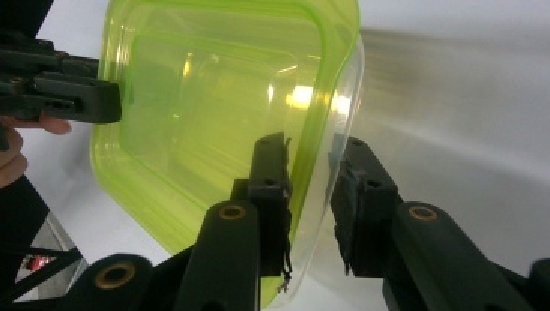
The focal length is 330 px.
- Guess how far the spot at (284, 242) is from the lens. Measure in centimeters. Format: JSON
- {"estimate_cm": 7.8}
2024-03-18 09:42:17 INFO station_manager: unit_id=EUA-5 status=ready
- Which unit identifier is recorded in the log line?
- EUA-5
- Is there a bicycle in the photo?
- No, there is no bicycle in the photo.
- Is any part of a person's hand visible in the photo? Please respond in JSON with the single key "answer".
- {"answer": "yes"}
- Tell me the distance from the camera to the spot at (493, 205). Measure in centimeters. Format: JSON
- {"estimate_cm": 11.6}
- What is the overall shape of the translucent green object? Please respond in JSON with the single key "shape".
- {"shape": "rectangle with rounded corners"}
